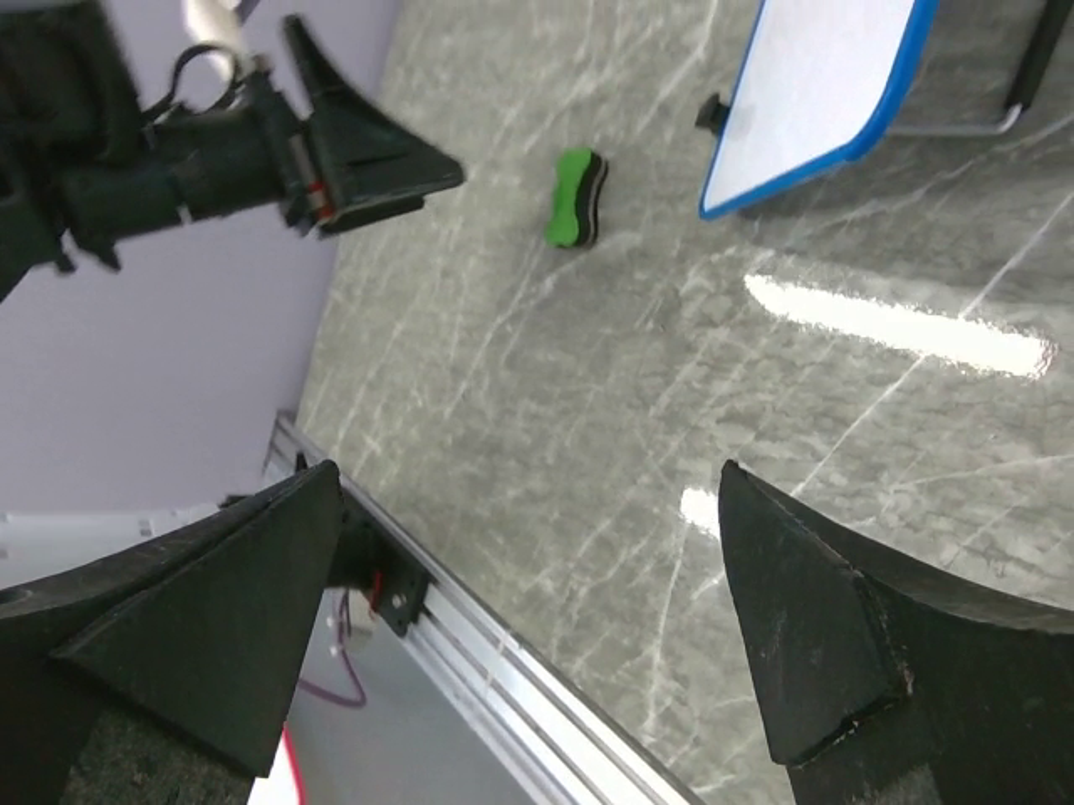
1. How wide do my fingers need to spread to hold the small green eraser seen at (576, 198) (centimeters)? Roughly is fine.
Something like 3 cm.
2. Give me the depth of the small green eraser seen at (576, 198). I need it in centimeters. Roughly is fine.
48 cm.
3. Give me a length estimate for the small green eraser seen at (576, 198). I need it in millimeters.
Maybe 74 mm.
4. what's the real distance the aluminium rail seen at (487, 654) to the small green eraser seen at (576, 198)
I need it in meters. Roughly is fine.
Around 0.36 m, point to point.
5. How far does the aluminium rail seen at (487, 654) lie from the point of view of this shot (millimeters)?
I'd estimate 526 mm.
